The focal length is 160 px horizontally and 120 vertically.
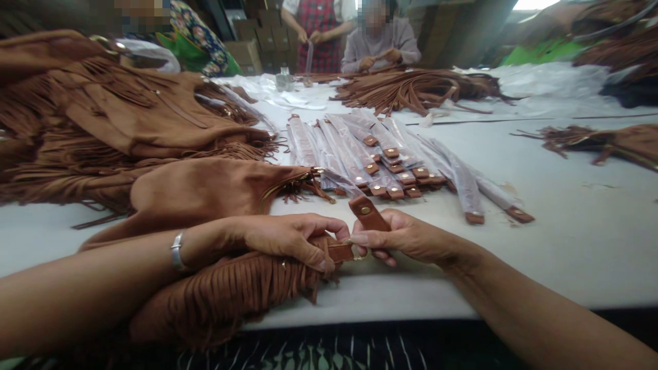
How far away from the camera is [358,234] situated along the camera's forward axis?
17.5 centimetres

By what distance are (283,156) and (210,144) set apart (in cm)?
16.1

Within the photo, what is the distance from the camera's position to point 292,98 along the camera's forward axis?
783 mm

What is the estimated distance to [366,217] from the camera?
7.01 inches

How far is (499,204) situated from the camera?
0.297m

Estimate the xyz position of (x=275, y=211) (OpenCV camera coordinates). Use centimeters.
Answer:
(-8.4, 6.3, 29.8)

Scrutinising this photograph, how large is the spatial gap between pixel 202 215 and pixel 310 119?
1.870ft

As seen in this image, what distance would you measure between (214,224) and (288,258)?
3.62 inches

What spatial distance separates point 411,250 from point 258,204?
0.756 ft

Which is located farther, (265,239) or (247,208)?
(247,208)

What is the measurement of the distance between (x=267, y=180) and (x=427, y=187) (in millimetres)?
309

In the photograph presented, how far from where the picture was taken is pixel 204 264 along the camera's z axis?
167 millimetres

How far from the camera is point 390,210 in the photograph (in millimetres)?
193

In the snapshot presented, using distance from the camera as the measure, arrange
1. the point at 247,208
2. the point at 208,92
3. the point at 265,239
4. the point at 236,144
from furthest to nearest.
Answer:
1. the point at 208,92
2. the point at 236,144
3. the point at 247,208
4. the point at 265,239

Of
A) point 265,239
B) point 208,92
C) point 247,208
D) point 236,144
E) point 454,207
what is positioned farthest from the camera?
point 208,92

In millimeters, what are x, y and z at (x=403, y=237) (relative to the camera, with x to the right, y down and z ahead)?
(82, 69, 162)

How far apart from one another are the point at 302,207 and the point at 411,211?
0.197 metres

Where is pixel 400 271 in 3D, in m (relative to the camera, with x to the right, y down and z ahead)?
(0.106, 0.155, 0.220)

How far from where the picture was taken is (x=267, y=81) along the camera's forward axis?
102.9 centimetres

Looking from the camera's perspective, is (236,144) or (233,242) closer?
(233,242)

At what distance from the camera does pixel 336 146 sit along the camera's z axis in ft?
1.249

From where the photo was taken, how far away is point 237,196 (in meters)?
0.269
